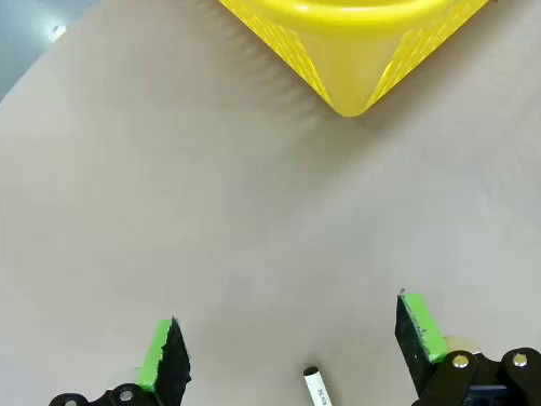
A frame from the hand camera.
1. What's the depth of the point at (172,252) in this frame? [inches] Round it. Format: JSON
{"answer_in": 10}
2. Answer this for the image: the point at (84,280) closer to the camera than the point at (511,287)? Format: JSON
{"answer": false}
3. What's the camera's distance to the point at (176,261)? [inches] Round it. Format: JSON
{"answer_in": 10}
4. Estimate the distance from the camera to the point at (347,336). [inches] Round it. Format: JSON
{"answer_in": 9}
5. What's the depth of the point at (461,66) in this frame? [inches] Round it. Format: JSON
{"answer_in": 9}
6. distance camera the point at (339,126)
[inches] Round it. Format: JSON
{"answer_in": 10}
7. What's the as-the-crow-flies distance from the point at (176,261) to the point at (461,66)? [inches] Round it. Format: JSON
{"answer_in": 9}
